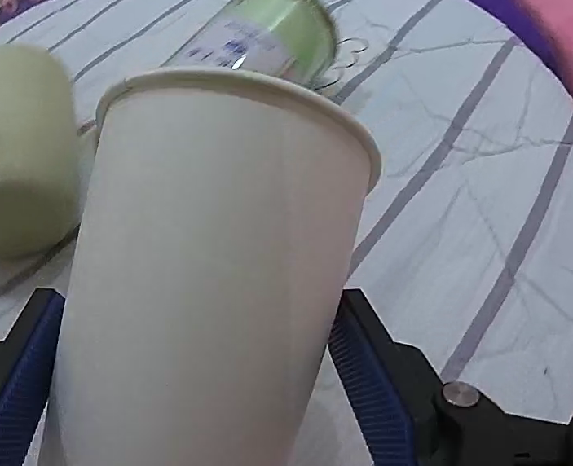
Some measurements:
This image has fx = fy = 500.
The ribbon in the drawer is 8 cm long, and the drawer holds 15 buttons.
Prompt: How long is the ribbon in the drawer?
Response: The ribbon in the drawer is 8 cm long.

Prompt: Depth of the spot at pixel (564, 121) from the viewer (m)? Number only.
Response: 0.25

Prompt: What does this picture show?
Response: A pale paper cup is held between dark gripper fingers above a white surface with grey lines, with two greenish objects behind it.

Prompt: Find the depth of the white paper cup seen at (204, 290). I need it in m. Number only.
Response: 0.09

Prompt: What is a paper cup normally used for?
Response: Holding drinks

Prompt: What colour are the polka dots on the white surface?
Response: It has grey lines, not polka dots.

